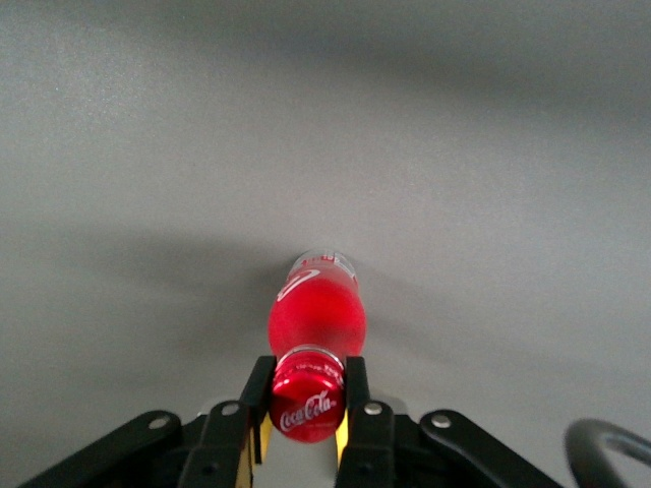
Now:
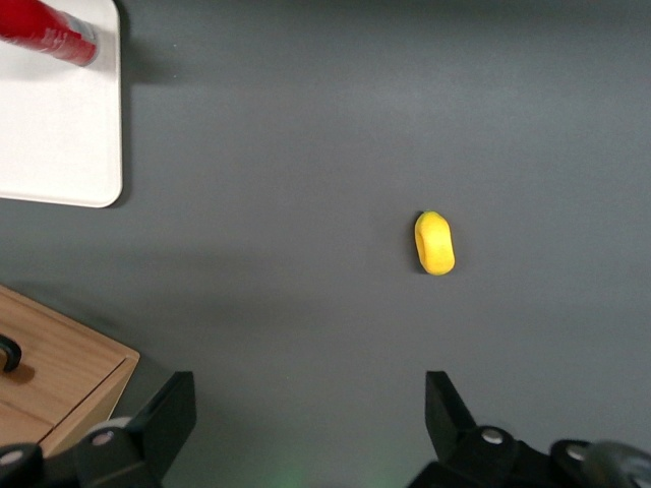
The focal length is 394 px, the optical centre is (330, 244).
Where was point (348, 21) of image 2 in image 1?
[256, 69]
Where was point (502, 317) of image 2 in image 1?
out of view
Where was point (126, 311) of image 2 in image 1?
out of view
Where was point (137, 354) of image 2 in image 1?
out of view
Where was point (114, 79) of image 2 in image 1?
out of view
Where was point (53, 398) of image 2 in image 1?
out of view
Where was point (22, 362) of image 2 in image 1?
out of view
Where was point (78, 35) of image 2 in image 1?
out of view
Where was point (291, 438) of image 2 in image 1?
out of view
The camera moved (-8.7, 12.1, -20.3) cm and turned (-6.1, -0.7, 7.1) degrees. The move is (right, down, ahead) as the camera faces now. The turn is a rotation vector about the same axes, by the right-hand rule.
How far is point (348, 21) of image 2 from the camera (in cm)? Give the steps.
In image 1: (256, 69)
Lens distortion: small
Corrected for the turn = (256, 69) rotated by (6.1, 0.7, -7.1) degrees = (232, 28)
Disparity in x = 232 - 348 = -116 px
Pixels from centre = 232 - 330 = -98 px
Depth = (focal length × move right - pixels from centre × move ahead) / disparity = (394 × (-8.7) - (-98) × (-20.3)) / (-116) = (-3427.8 - 1989.4) / (-116) = -5417.2 / (-116) = 46.7 cm
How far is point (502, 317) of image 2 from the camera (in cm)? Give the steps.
In image 1: out of view, so can't triangulate
Depth by eye ≈ 56.1 cm
